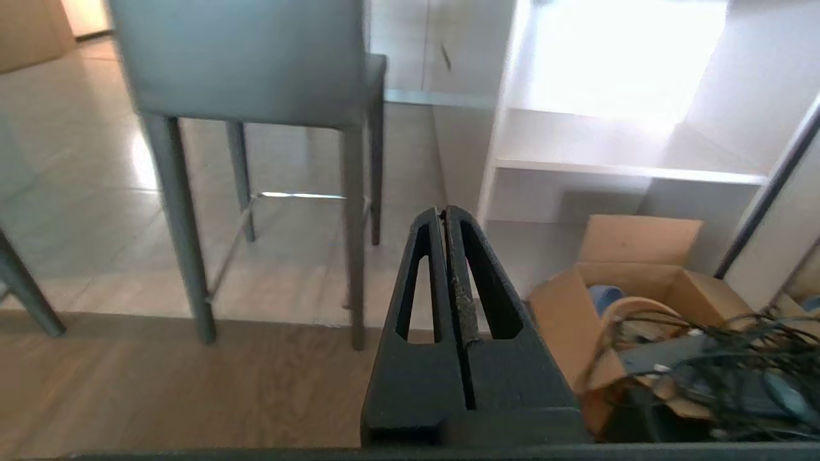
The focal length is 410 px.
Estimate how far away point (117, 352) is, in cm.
91.0
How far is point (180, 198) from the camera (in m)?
0.761
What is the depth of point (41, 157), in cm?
163.1
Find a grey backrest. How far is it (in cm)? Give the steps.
Location: (234, 59)
Edge pixels: (124, 63), (364, 63)
Span in pixels = 364 − 124 = 240 px
Real span ≈ 36.4 cm
Depth = focal length × real span / span in pixels = 410 × 36.4 / 240 = 62.2 cm
